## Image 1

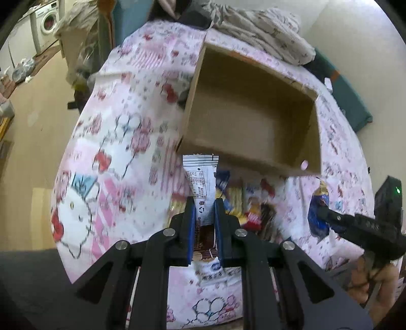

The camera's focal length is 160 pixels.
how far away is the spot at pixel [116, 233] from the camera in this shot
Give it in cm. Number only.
19
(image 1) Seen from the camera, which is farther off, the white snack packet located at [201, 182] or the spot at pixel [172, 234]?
white snack packet located at [201, 182]
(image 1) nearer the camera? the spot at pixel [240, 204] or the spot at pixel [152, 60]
spot at pixel [240, 204]
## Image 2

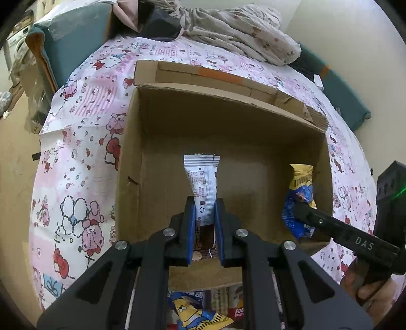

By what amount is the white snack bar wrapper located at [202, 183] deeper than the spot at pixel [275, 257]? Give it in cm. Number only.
5
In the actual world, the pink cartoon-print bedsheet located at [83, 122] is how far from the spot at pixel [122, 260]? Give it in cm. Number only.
29
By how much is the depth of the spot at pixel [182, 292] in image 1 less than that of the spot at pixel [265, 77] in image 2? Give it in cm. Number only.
38
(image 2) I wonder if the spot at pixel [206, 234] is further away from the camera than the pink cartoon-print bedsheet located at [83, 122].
no
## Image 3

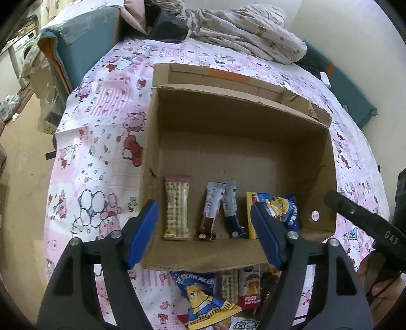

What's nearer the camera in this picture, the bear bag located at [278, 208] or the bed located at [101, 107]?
bear bag
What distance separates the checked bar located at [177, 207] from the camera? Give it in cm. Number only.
22
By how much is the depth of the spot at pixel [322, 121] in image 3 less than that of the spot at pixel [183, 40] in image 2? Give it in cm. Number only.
37
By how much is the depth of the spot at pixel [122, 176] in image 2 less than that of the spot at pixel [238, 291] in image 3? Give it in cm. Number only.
6
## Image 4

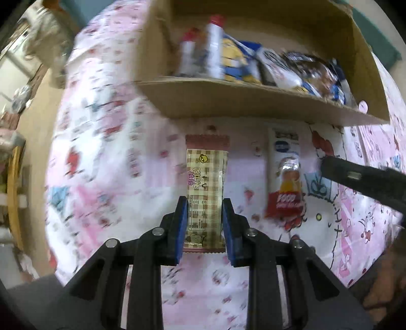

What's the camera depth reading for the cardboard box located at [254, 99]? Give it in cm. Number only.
10
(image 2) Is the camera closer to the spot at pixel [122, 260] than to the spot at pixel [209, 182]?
yes
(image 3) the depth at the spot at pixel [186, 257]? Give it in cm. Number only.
15
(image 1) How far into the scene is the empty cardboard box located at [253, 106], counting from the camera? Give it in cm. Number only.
35
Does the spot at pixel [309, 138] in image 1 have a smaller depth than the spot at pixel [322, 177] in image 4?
no
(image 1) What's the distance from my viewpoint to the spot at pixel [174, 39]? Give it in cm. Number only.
45
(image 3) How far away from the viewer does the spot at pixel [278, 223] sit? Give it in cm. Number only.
8
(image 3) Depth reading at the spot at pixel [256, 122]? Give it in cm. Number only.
22
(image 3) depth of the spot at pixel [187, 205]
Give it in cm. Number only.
23
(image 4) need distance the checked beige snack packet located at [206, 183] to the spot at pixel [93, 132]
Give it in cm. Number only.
15
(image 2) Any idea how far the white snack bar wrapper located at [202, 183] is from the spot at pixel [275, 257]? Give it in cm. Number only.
7
